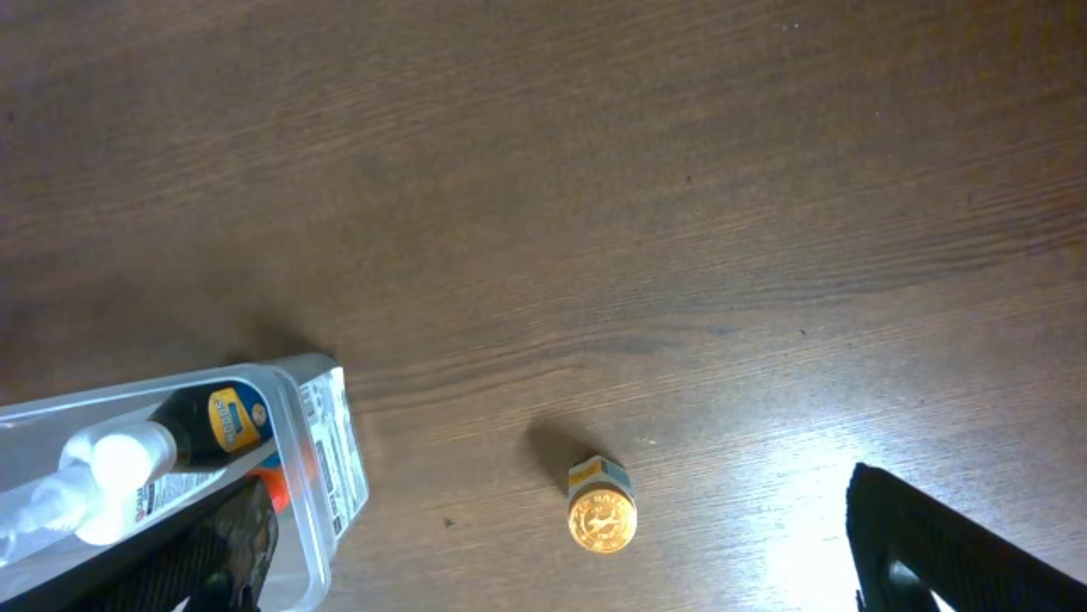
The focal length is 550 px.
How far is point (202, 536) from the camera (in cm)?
7.1
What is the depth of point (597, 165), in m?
0.345
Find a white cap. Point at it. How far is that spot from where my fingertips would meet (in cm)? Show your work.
Where the fingertips would meet: pixel (537, 507), depth ≈ 9.5 cm
White cap: pixel (133, 456), depth ≈ 25.6 cm
Forward = object depth − fingertip depth = 25.6 − 9.5 = 16.1 cm
Right of the fingertips ≈ -19.0 cm
Down from the fingertips ≈ 3.6 cm
Total distance = √(forward² + right² + down²) = √(16.1² + (-19.0)² + 3.6²) = 25.2 cm
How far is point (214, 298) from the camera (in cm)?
36.8
